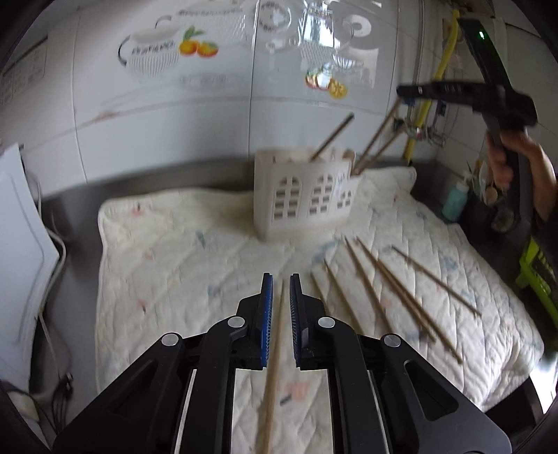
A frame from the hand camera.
The scene depth at the spot at (129,233) is 32.4 centimeters.
From the camera's viewpoint, the farther of the spot at (438,277) and the spot at (188,355) is the spot at (438,277).
In the comparison between the spot at (395,324) and the spot at (222,134), the closer to the camera is the spot at (395,324).
The spot at (332,89) appears at a camera distance of 36.0 centimeters.
The distance of the spot at (438,277) from the spot at (259,319) is about 38.9 centimeters.
The real-world distance between the spot at (332,89) and the spot at (188,355) is approximately 45.6 centimeters.
